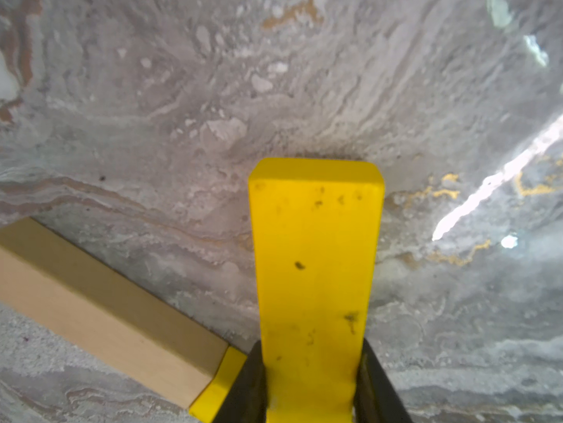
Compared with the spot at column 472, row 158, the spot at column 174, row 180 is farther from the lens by 1.0 inches.
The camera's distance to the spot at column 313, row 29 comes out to 2.3 inches.
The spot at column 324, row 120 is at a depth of 2.6 inches.
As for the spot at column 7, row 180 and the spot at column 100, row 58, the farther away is the spot at column 7, row 180.
